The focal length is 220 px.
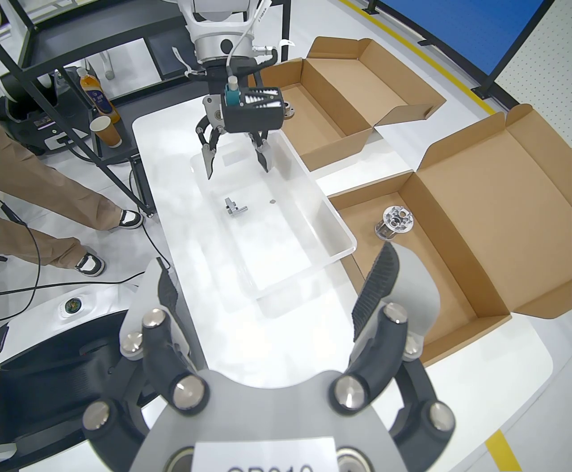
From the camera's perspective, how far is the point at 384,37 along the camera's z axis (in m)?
1.852

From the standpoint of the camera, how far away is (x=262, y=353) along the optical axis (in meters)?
0.367

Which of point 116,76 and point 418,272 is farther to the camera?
point 116,76

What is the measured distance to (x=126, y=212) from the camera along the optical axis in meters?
1.072

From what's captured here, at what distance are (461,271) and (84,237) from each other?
1542 millimetres

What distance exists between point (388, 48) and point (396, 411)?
2559 mm

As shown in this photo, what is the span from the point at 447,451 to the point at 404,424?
1.474 feet

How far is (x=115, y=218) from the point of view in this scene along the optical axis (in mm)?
1038

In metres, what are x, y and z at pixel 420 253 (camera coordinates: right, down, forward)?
(0.293, 0.041, 0.436)

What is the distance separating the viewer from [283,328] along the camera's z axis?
38.2 centimetres

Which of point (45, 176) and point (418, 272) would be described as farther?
point (45, 176)

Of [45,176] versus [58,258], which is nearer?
[45,176]

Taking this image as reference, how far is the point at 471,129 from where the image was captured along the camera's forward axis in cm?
39.3

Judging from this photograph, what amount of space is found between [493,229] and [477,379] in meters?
0.272

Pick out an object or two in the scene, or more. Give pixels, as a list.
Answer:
- clear plastic tray [336,215]

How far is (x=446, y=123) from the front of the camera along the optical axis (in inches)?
57.04

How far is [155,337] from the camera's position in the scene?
0.237 feet

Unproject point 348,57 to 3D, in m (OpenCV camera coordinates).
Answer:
(0.219, -0.560, 0.641)
